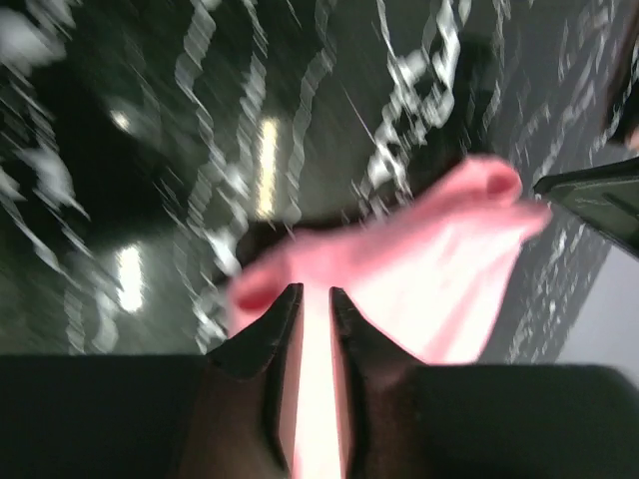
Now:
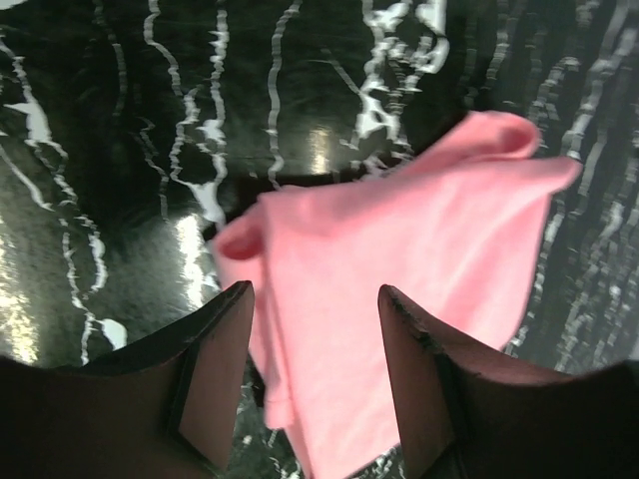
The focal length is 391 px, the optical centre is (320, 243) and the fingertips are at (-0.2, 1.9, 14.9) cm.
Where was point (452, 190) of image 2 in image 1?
[448, 236]
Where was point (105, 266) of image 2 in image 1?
[113, 324]
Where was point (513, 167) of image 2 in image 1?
[497, 213]
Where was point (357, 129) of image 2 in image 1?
[368, 174]
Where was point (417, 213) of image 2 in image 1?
[419, 258]
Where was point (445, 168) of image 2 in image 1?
[443, 213]
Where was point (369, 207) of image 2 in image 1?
[380, 253]
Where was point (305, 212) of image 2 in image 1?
[324, 263]
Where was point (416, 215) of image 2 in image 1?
[417, 259]
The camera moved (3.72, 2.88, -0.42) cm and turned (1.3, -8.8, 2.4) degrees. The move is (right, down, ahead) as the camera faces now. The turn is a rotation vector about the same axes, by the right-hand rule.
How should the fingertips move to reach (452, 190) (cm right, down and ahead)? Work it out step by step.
Match in image 1: (448, 236)
Lens distortion: small
With the camera's turn undone = (448, 236) rotated by (-1.3, 8.8, -2.4) degrees = (518, 238)
Shift in x = 518 - 452 = 66 px
Pixels from centre = 518 - 320 = 198 px
Depth = (focal length · move right - pixels from centre · move ahead) / shift = (391 · 3.72 - 198 · (-0.42)) / 66 = (1454.52 - (-83.16)) / 66 = 1537.68 / 66 = 23.3 cm
Right of the camera = (x - centre x) · depth / focal length = (452 - 320) · 23.3 / 391 = 7.9 cm
Down from the camera = (y - centre y) · depth / focal length = (190 - 243) · 23.3 / 391 = -3.2 cm
From the fingertips = (right, down, depth) - fingertips = (7.9, -3.2, 23.3) - (-0.2, 1.9, 14.9) = (8.1, -5.1, 8.4) cm
Between the fingers? no
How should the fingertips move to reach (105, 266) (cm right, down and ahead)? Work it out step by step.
Match in image 1: (113, 324)
Lens distortion: small
With the camera's turn undone = (113, 324) rotated by (-1.3, 8.8, -2.4) degrees = (187, 335)
Shift in x = 187 - 105 = 82 px
Pixels from centre = 187 - 320 = -133 px
Depth = (focal length · move right - pixels from centre · move ahead) / shift = (391 · 3.72 - (-133) · (-0.42)) / 82 = (1454.52 - 55.86) / 82 = 1398.66 / 82 = 17.1 cm
Right of the camera ≈ -9.6 cm
Down from the camera ≈ 1.0 cm
From the fingertips = (right, down, depth) - fingertips = (-9.6, 1.0, 17.1) - (-0.2, 1.9, 14.9) = (-9.4, -0.9, 2.2) cm
Between the fingers? no
